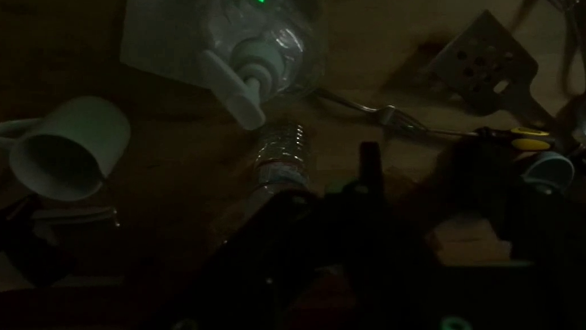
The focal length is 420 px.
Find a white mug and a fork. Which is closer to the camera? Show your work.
White mug: pixel (100, 120), depth ≈ 42.5 cm
Fork: pixel (396, 118), depth ≈ 51.6 cm
Comparison: 42.5 < 51.6
Closer to the camera: white mug
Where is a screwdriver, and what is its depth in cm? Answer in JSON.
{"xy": [529, 138], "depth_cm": 52.6}
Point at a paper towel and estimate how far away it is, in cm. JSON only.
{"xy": [164, 7], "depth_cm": 41.7}
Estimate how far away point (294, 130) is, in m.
0.491
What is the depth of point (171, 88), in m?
0.467
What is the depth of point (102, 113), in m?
0.437
